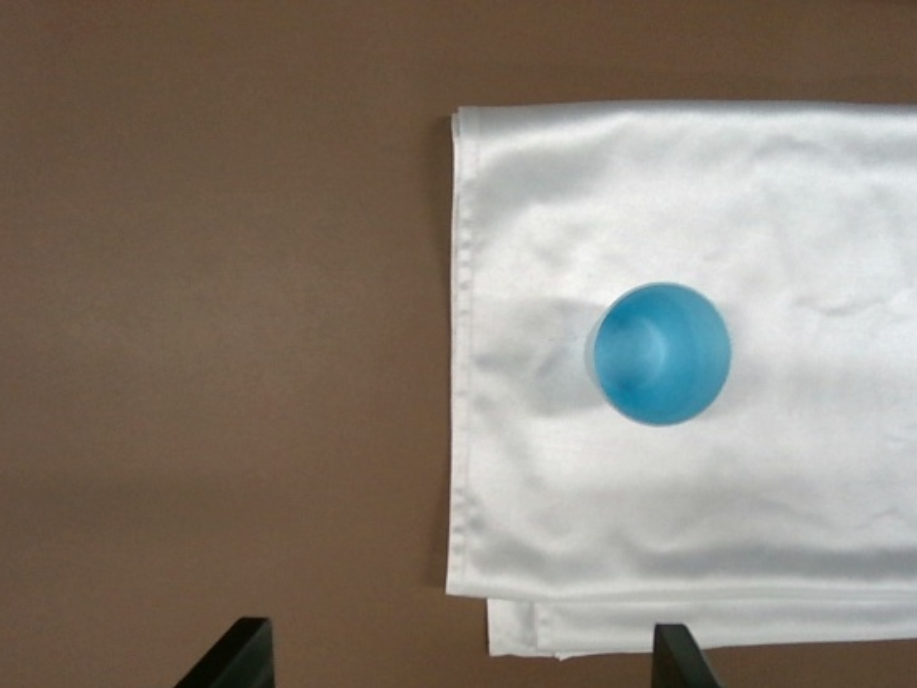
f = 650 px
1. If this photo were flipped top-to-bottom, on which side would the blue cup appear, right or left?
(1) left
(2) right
(2) right
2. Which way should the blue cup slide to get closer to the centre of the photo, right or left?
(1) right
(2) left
(2) left
